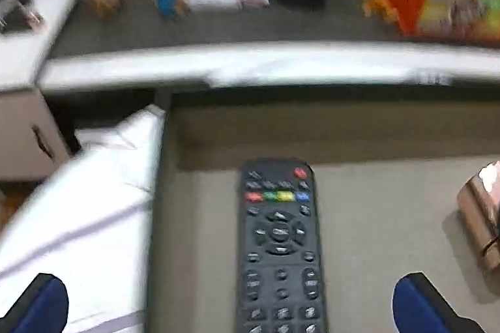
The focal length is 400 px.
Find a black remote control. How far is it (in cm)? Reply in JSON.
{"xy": [281, 287], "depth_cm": 19.4}
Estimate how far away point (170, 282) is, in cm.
19.2
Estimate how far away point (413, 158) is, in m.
0.257
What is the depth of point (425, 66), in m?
0.783
